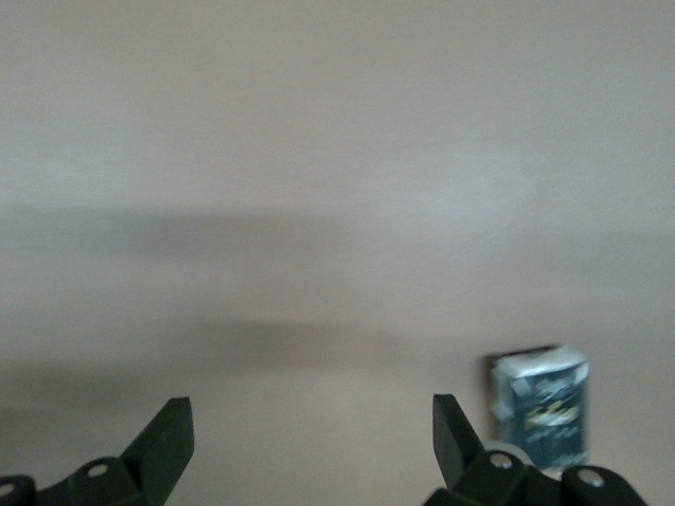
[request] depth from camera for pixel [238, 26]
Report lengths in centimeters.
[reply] 25 cm
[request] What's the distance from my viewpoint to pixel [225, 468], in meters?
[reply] 0.28 m
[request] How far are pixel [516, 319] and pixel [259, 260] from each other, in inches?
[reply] 7 in
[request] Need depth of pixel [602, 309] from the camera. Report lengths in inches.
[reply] 11 in
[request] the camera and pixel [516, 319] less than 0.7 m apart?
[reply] yes
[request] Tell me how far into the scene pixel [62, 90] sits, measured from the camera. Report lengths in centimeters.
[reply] 26 cm
